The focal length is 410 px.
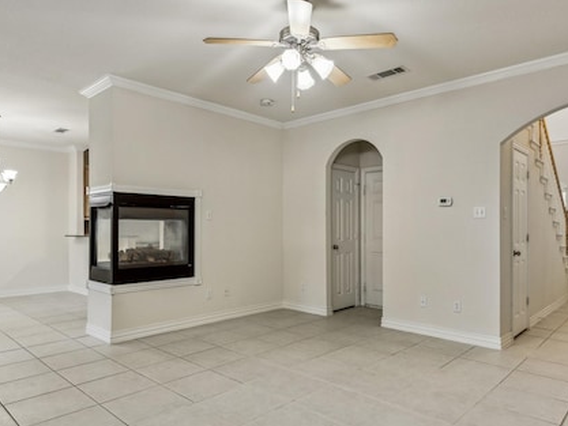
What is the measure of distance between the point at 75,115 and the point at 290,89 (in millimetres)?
3091

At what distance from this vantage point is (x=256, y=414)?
264cm

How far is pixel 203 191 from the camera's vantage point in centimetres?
512

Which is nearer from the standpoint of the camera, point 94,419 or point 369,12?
point 94,419

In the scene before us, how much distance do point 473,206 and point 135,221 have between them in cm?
362

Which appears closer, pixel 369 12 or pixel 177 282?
pixel 369 12

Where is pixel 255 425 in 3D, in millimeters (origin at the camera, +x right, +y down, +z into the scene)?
(-180, 1316, 2494)

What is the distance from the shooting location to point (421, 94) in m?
4.71

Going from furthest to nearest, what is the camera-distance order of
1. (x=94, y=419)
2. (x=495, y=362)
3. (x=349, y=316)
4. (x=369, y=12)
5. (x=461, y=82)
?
(x=349, y=316)
(x=461, y=82)
(x=495, y=362)
(x=369, y=12)
(x=94, y=419)

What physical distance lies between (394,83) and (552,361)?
3.09m

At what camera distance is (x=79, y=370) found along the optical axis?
3.38 metres

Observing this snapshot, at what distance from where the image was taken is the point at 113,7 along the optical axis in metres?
2.89

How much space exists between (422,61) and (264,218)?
9.54 feet

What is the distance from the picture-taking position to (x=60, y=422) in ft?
8.16

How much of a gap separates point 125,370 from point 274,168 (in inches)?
139

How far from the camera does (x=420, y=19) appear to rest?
3135 millimetres

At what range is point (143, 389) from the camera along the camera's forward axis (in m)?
3.00

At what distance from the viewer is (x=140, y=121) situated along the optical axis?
449 cm

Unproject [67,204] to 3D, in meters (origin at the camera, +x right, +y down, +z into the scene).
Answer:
(-4.18, -0.15, 7.76)

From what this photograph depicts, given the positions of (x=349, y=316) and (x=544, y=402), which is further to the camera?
(x=349, y=316)

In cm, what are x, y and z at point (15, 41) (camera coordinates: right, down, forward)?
(-223, -142, 336)

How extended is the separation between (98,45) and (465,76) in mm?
3523

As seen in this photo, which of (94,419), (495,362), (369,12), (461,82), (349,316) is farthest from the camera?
(349,316)
